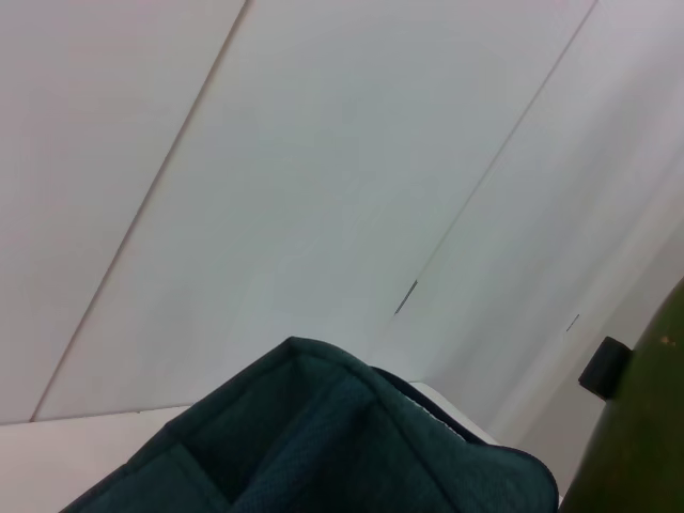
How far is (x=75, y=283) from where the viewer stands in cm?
37.1

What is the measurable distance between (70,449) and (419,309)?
1.405 ft

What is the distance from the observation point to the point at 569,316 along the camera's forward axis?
1303 mm

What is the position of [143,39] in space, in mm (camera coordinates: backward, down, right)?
(-316, -106, -92)

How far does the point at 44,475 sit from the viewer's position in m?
0.382

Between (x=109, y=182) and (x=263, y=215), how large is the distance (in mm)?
127

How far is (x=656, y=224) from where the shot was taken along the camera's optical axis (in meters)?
1.397

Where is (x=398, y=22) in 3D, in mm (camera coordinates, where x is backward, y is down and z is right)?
(-441, -159, 42)

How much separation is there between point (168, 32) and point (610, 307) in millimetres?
1446

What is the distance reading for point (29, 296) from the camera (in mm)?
354

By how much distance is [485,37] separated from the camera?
20.76 inches

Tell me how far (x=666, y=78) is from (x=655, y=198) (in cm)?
40.4

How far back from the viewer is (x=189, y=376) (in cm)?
50.4

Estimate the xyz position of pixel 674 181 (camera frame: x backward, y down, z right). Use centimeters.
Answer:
(-128.2, -15.3, 66.1)

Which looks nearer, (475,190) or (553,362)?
(475,190)

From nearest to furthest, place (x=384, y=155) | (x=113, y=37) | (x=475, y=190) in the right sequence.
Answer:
(x=113, y=37) < (x=384, y=155) < (x=475, y=190)

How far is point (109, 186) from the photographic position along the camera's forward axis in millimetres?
350

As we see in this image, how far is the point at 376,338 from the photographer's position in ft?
2.321

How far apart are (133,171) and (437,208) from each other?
35.1 cm

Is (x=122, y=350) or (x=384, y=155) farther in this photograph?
(x=384, y=155)

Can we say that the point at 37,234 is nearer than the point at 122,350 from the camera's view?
Yes

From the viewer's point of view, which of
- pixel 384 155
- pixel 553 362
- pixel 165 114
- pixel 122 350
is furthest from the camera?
pixel 553 362

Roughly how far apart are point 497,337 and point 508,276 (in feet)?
0.553
